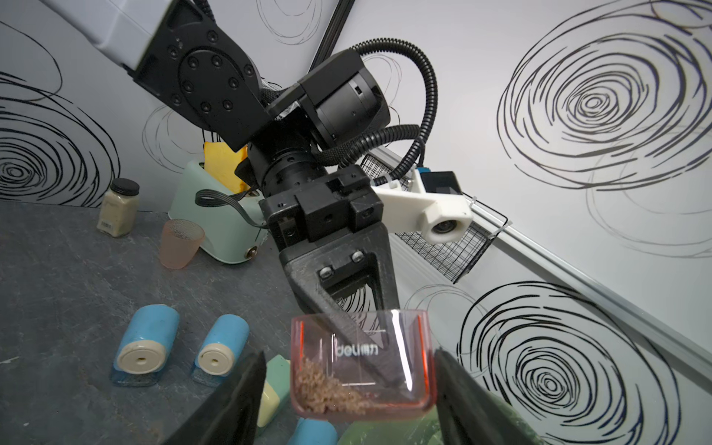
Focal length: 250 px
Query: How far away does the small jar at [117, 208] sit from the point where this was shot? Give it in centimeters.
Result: Close to 48.3 cm.
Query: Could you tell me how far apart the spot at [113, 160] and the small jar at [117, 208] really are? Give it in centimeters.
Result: About 17.7 cm.
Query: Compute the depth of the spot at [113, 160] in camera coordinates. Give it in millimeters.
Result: It's 581 mm away.
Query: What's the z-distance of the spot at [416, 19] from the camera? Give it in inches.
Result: Its depth is about 25.1 in.
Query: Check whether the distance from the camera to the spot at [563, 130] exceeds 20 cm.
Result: yep
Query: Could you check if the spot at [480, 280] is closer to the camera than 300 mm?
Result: nope
